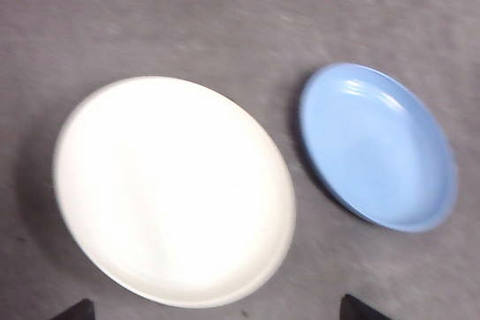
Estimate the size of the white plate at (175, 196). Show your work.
Real size ≈ 20.9 cm
Edge pixels: (66, 123), (282, 260)
Size in pixels = √((282 − 66)² + (260 − 123)²) = 256 px
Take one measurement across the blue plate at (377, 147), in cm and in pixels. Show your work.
Real size ≈ 21.0 cm
Edge pixels: (315, 73), (439, 223)
Size in pixels = √((439 − 315)² + (223 − 73)²) = 195 px
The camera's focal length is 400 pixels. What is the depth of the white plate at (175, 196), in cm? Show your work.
Distance = focal length × real size ÷ size in pixels = 400 × 20.9 ÷ 256 = 32.7 cm
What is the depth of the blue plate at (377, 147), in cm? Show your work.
Distance = focal length × real size ÷ size in pixels = 400 × 21.0 ÷ 195 = 43.1 cm
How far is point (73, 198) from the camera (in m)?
0.302
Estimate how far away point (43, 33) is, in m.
0.363
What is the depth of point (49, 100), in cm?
34.4
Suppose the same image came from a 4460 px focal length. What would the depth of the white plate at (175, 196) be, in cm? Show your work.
Distance = focal length × real size ÷ size in pixels = 4460 × 20.9 ÷ 256 = 364.1 cm
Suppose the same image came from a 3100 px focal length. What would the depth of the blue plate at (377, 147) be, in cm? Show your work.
Distance = focal length × real size ÷ size in pixels = 3100 × 21.0 ÷ 195 = 333.8 cm
